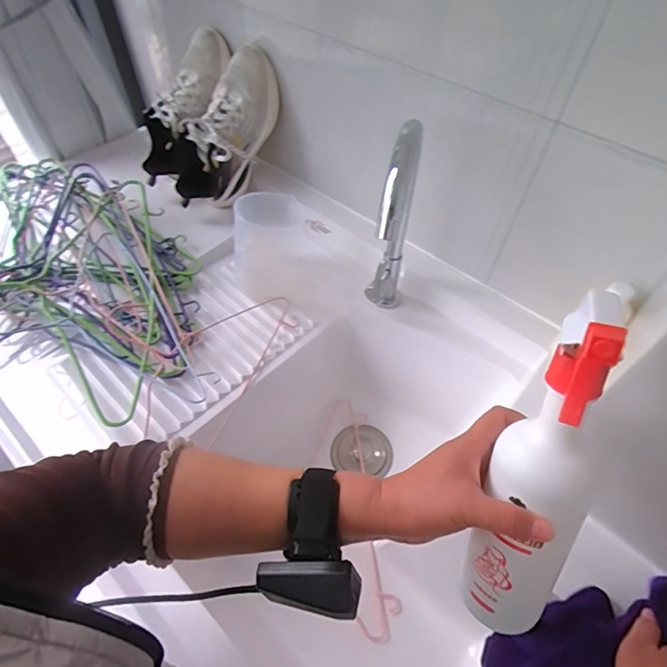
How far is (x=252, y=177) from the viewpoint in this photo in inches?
33.17

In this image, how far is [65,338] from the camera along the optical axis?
0.645 metres

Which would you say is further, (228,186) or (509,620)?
(228,186)

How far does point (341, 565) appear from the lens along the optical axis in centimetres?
29.6

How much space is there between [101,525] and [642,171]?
605 mm

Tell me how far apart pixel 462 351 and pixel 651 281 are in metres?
0.276

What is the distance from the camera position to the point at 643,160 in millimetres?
460

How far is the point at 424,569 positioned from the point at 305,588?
0.434m

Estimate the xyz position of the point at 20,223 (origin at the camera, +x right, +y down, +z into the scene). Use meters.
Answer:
(-0.508, -0.179, 0.700)

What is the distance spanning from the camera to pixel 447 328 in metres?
0.710

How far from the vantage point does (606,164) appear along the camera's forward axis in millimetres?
481

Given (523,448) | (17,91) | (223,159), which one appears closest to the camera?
(523,448)

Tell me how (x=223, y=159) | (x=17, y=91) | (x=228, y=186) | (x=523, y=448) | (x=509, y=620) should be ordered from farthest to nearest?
(x=17, y=91)
(x=228, y=186)
(x=223, y=159)
(x=509, y=620)
(x=523, y=448)

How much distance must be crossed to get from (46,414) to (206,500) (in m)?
0.662

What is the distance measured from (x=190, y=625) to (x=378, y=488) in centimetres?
31.3

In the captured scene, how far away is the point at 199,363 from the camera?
0.621 meters

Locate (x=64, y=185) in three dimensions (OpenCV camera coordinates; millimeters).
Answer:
(-487, -268, 781)

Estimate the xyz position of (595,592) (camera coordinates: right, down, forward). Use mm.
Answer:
(261, 258, 429)

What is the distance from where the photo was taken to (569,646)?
400mm

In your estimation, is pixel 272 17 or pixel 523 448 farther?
pixel 272 17

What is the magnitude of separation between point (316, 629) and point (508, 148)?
68.5 cm

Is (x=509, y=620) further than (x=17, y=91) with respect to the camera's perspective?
No

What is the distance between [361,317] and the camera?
2.458 ft
